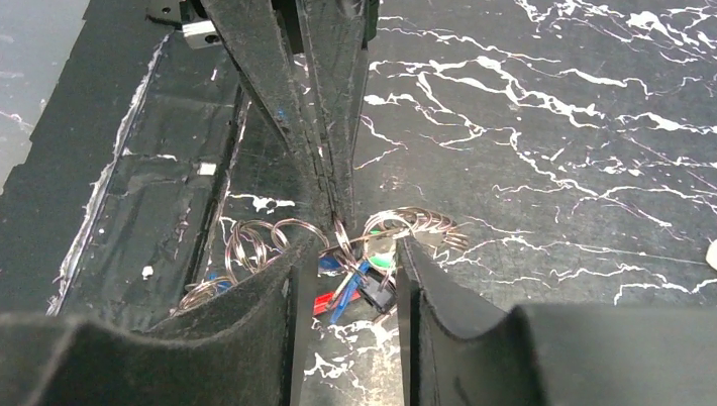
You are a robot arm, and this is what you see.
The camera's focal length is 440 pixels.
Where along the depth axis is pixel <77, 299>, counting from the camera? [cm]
~25.3 cm
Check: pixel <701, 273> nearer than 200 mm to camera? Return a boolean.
false
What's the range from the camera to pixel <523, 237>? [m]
~0.301 m
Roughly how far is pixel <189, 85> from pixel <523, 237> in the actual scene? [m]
~0.262 m
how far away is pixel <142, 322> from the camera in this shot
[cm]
~25.3 cm
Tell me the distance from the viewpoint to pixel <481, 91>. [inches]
~13.8 in
